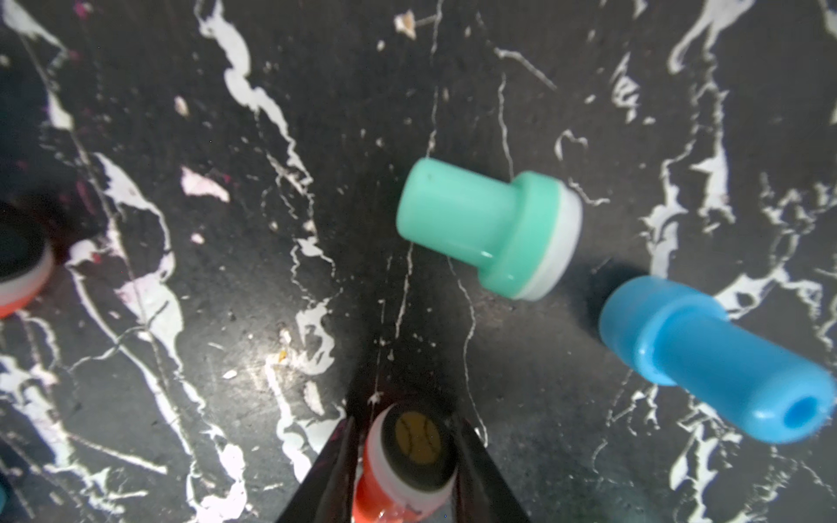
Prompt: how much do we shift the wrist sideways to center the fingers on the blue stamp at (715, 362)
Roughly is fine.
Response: Right 3 in

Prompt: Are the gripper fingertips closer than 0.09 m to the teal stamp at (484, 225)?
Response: Yep

